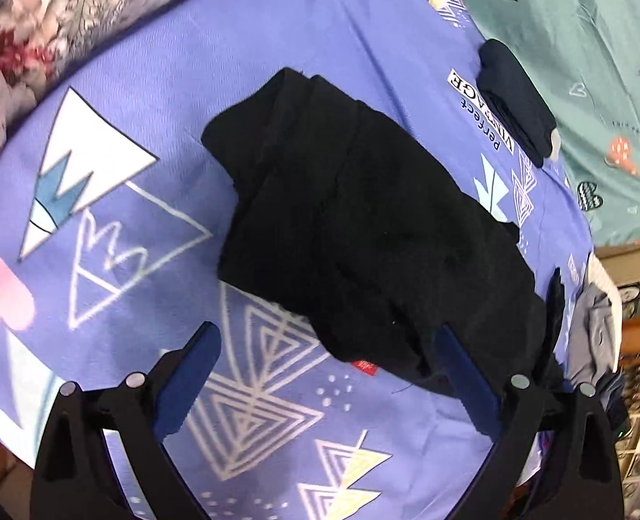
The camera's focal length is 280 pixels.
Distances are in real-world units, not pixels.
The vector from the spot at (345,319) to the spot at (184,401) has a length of 4.3 in.
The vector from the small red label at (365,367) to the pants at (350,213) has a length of 4.2 in.
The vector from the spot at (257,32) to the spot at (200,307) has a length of 8.6 in.
